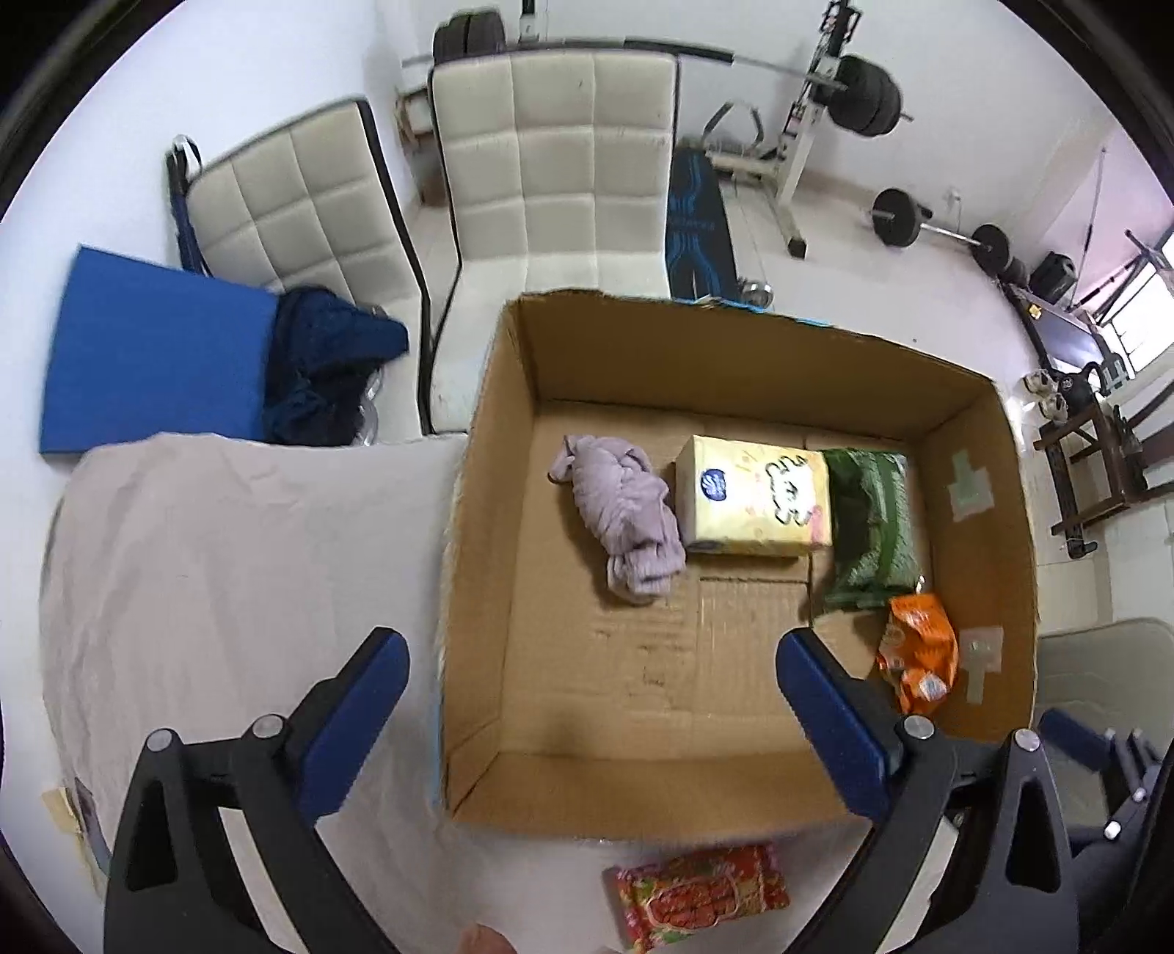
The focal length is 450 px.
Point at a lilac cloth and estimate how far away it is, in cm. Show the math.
Position in the image: (628, 525)
Edge pixels: (589, 530), (668, 488)
Size in pixels = √((668 - 589)² + (530 - 488)²) = 89 px
True size ≈ 5.0 cm
Depth = focal length × true size / size in pixels = 450 × 5.0 / 89 = 25.3 cm
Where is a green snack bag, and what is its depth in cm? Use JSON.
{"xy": [869, 531], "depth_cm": 24.7}
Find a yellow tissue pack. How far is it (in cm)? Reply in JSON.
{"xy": [756, 505], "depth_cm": 24.6}
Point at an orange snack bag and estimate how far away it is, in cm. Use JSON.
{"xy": [920, 649], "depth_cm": 22.6}
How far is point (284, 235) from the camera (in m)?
0.548
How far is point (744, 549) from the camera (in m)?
0.259
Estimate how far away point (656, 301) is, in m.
0.211
